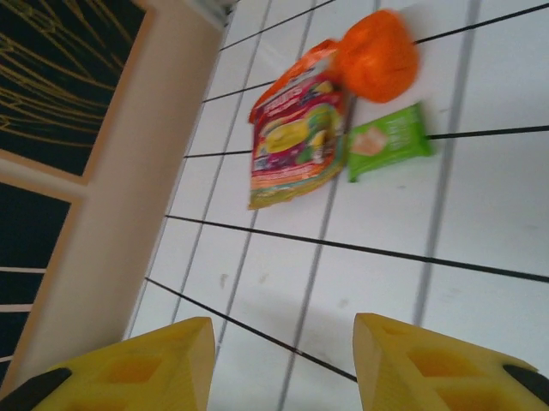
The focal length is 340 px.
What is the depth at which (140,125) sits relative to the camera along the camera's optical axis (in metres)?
0.582

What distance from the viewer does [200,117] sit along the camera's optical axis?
558 millimetres

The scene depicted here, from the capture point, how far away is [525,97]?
23.7cm

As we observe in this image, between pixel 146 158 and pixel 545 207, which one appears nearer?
pixel 545 207

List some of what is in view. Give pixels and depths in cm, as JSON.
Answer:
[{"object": "crinkly red-orange snack packets", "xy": [297, 137], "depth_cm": 31.7}]

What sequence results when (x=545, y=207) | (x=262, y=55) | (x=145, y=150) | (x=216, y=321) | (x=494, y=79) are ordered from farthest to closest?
(x=145, y=150)
(x=262, y=55)
(x=216, y=321)
(x=494, y=79)
(x=545, y=207)

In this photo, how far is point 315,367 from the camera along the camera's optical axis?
0.283m

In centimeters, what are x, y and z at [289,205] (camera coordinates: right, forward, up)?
(1.6, 36.0, 0.3)

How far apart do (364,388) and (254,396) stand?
0.874ft

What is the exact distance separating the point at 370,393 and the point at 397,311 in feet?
0.620

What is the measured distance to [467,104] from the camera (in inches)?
10.38

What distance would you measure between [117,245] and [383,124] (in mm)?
467

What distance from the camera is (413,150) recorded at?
0.878 ft

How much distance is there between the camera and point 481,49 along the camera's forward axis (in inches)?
10.60

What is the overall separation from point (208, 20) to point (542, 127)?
0.617 meters

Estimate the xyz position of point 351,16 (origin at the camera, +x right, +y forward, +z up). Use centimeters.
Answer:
(8.8, 38.4, 22.0)

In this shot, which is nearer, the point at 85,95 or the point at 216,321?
the point at 216,321

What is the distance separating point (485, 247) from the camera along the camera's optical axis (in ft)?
0.742
